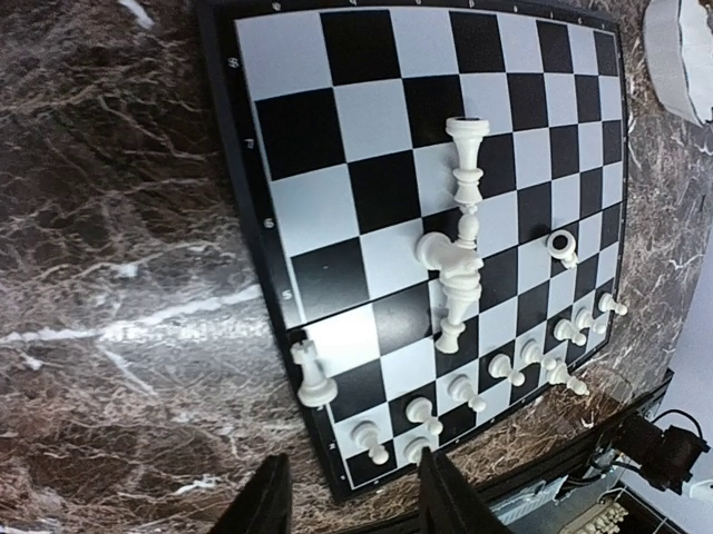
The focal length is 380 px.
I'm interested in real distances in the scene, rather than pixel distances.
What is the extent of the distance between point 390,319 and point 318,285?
4.3cm

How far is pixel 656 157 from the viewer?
280 mm

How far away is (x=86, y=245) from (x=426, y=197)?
151 mm

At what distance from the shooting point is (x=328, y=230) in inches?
6.17

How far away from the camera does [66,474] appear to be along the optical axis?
156mm

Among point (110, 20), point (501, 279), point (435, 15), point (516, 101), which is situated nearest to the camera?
point (110, 20)

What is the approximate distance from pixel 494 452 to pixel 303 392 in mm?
231

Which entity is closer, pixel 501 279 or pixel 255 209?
pixel 255 209

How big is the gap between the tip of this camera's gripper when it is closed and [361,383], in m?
0.097

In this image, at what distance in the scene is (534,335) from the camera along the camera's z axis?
0.775 ft

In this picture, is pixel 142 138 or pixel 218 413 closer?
pixel 142 138

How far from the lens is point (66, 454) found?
0.502 feet

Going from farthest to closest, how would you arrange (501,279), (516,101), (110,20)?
(501,279), (516,101), (110,20)

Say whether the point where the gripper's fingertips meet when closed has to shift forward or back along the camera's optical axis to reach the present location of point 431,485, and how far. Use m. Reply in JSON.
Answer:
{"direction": "back", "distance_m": 0.018}

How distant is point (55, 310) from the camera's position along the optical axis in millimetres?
135

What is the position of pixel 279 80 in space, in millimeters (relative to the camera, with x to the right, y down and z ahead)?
(-25, -70, 130)

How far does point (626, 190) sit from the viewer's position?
24.1 centimetres

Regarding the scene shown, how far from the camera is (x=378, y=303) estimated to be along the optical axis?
0.178 meters

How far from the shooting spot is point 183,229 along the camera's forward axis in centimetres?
14.9

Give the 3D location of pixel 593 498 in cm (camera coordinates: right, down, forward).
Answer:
(48.5, 45.5, 54.9)

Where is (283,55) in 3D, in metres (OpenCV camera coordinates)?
(-0.024, -0.080, 0.127)

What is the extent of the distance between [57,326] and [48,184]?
63 millimetres

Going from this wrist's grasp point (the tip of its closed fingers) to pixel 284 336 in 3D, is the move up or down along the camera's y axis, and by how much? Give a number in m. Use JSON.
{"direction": "up", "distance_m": 0.024}

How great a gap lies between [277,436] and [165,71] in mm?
192

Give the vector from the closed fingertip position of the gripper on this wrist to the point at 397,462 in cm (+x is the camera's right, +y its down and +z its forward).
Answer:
(3.0, 7.0, 13.0)

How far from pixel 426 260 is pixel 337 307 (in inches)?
1.80
